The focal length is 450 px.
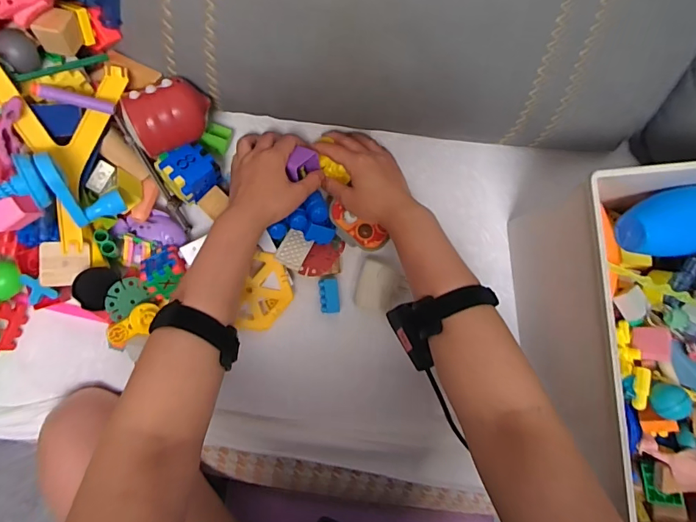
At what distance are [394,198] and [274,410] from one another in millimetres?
275

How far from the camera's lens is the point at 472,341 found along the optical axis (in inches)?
15.26

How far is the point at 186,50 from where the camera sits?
428mm

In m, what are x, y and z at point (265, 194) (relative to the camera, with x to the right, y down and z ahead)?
(-0.083, -0.066, 0.444)

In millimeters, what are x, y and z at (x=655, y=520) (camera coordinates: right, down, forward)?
(334, 283, 506)

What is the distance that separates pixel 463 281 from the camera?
423 mm

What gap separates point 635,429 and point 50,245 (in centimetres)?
63.1

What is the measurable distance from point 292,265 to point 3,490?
0.853 metres

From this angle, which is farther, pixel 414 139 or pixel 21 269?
pixel 414 139

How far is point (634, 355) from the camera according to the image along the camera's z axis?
1.539 feet

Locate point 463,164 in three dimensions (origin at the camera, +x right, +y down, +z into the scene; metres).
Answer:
(0.142, -0.119, 0.562)

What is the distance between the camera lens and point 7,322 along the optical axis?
1.536ft

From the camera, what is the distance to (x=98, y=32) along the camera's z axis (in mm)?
426

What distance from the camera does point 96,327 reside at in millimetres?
490

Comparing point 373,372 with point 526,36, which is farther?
point 373,372

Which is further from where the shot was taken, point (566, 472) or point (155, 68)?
point (155, 68)

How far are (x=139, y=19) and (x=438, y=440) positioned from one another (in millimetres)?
548

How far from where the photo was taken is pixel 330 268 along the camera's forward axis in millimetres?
507

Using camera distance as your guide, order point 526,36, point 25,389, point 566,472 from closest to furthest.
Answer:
point 566,472, point 526,36, point 25,389

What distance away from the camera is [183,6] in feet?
1.327

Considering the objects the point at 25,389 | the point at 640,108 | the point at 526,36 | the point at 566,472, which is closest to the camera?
the point at 566,472

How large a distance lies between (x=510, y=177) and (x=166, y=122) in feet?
1.321

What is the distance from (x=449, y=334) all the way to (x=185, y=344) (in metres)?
0.225
